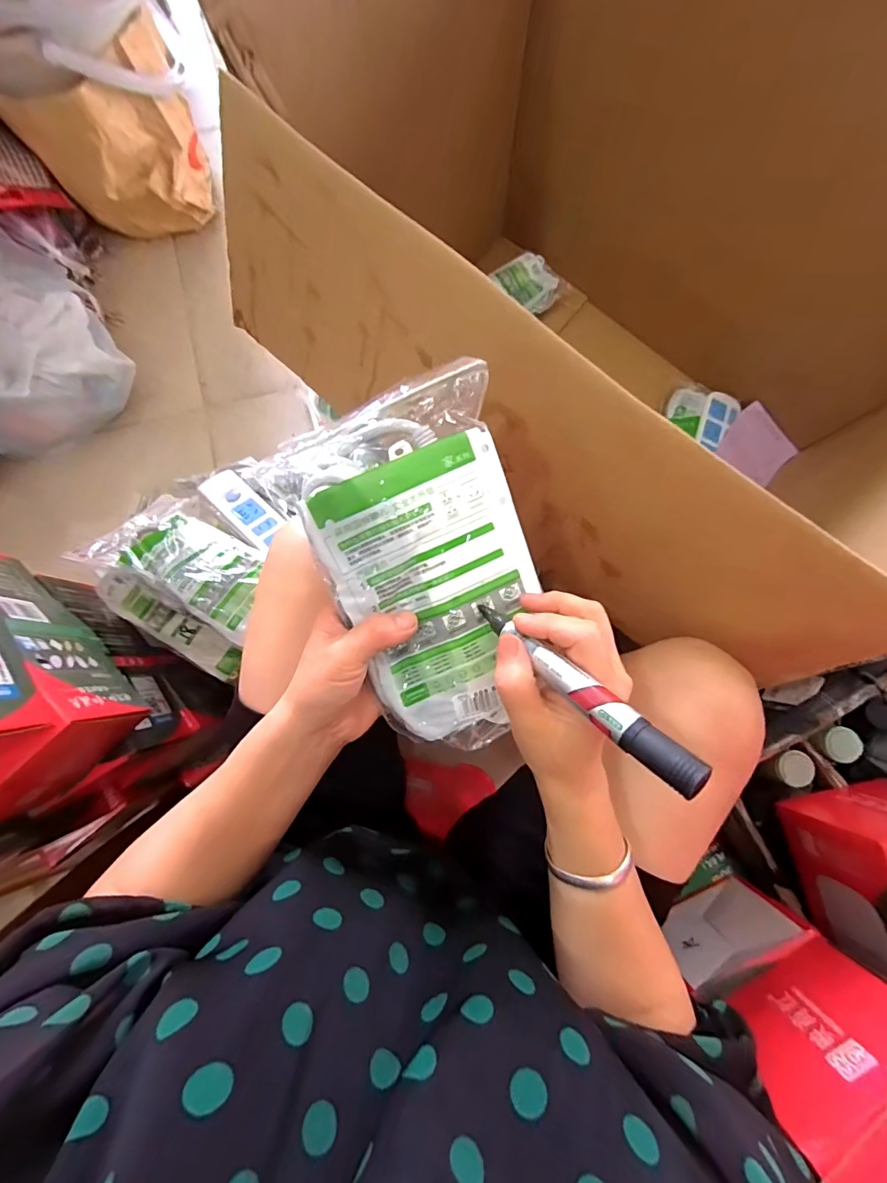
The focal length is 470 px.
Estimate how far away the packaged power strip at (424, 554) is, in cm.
31.5
